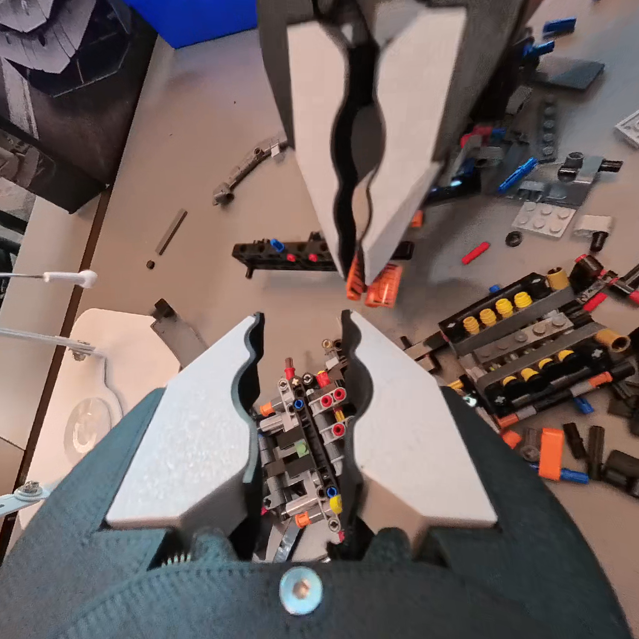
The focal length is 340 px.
| range to pixel (192, 160) | 0.346 m. |
| measured distance pixel (294, 247) to pixel (141, 151) | 0.292 m. |
| closer to camera (pixel (294, 247) vs pixel (462, 91)) | Pixel (462, 91). |
| pixel (462, 91) to pixel (192, 160) dist | 0.294 m. |
| pixel (141, 151) distance to camera | 0.390 m. |
| pixel (439, 133) camera depth | 0.129 m. |
| pixel (572, 293) depth from viewpoint | 0.160 m. |
